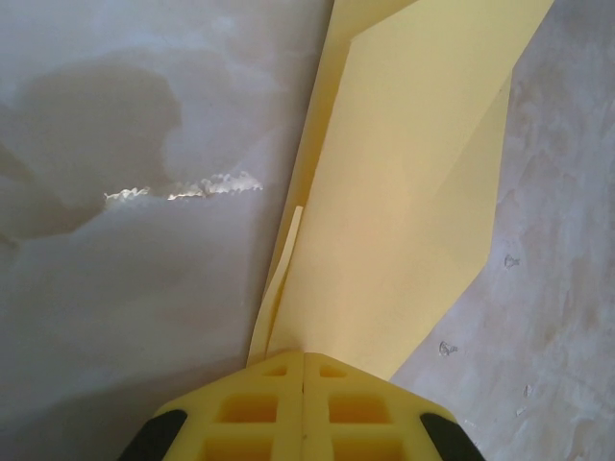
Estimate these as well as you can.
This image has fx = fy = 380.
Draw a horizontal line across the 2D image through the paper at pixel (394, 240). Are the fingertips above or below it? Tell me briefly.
The fingertips appear below the paper at pixel (394, 240) in the 2D image.
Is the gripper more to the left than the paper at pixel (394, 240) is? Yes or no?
yes
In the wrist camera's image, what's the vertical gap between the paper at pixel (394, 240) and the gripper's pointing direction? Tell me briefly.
The paper at pixel (394, 240) is 20 millimetres up.
